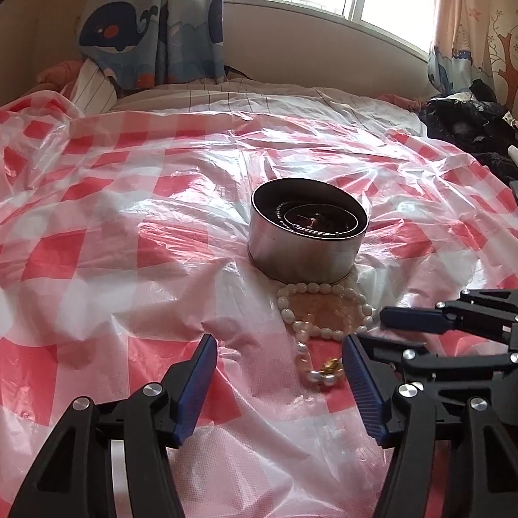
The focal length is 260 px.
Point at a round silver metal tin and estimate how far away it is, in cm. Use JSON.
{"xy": [307, 236], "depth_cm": 17.3}
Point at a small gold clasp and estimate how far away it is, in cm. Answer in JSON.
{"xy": [331, 366], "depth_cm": 15.0}
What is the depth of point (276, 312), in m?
0.17
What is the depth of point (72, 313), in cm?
12.9
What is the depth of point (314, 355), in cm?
15.4
